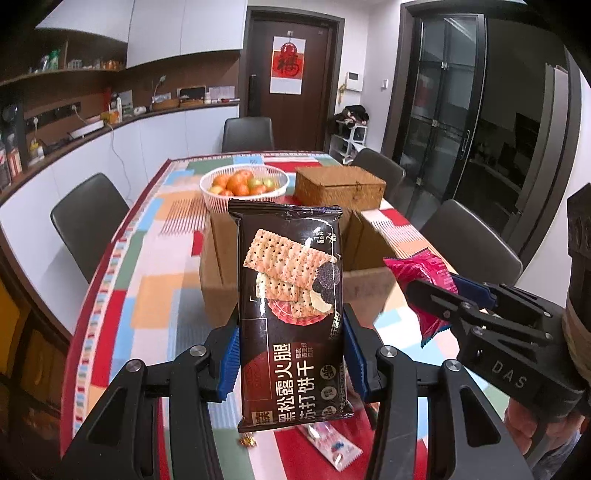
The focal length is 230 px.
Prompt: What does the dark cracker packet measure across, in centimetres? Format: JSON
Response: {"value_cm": 4.8}

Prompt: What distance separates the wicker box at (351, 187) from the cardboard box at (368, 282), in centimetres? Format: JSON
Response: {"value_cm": 41.6}

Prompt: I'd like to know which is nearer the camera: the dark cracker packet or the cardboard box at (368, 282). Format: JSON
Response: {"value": "dark cracker packet"}

